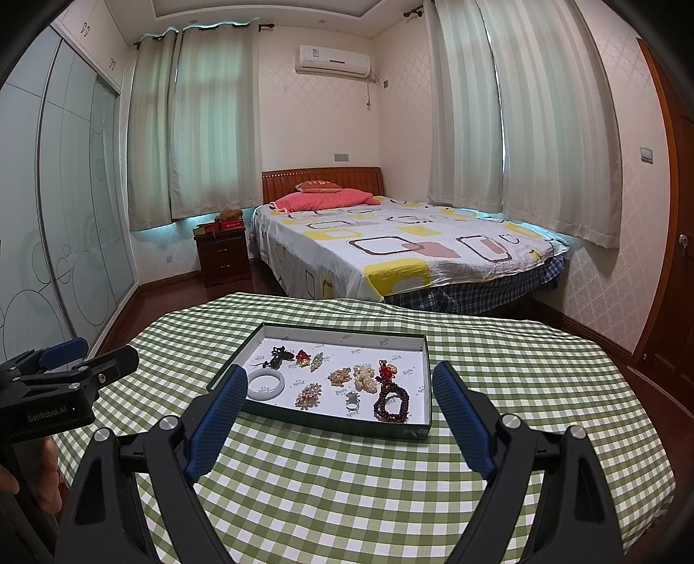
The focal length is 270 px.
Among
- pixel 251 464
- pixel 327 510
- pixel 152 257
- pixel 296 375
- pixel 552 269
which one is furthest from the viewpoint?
pixel 152 257

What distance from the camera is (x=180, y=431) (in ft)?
0.218

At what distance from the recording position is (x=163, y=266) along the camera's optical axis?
7.388 ft

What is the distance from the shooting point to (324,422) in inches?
12.60

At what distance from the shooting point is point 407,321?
0.558 m

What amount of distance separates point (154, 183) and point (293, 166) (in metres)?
1.407

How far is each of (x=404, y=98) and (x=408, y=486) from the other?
2.983 m

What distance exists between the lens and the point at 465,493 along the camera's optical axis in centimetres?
21.9

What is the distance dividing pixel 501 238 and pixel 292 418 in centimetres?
127.8

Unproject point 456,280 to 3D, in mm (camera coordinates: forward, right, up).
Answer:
(825, 396, 60)

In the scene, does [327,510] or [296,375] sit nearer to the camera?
[327,510]

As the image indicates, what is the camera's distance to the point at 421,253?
2.724 feet

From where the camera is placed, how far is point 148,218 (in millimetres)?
1936

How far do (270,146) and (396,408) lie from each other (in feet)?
8.747

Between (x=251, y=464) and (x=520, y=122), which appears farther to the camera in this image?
(x=520, y=122)

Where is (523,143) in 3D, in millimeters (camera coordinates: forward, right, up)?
(1182, 1192, 992)

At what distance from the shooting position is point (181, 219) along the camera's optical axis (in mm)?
2122

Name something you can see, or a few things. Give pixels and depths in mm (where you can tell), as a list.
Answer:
- tablecloth (347, 476): 263 mm
- tray (427, 381)
- bed (403, 257): 804 mm
